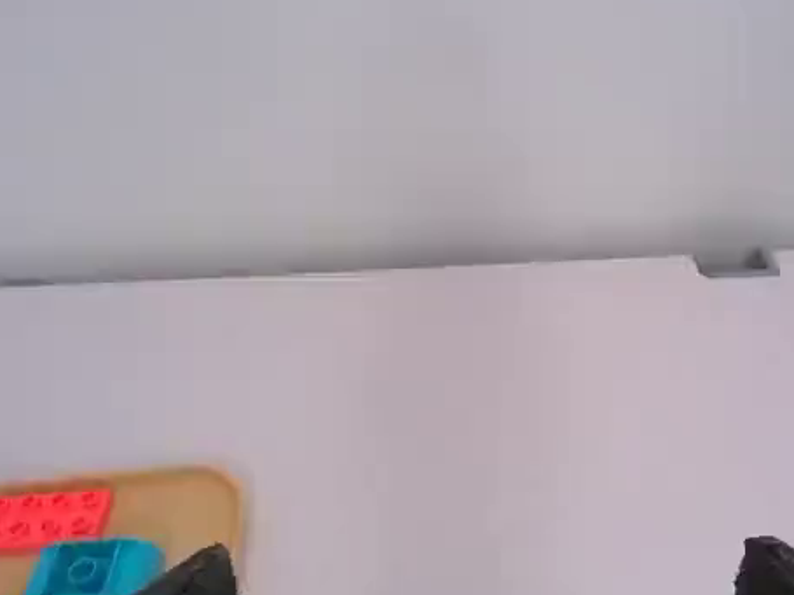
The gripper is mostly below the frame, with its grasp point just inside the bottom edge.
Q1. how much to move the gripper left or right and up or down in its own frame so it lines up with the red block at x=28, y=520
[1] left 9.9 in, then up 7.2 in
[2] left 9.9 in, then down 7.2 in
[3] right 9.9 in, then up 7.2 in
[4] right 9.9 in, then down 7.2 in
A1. 2

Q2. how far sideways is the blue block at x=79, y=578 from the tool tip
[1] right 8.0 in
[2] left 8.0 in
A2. 2

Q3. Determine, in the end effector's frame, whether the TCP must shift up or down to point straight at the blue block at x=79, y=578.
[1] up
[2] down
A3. 2

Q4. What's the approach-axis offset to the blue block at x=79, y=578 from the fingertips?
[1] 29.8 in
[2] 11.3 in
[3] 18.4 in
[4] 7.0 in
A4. 4

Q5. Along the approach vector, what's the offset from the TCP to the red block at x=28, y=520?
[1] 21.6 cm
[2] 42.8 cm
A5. 1

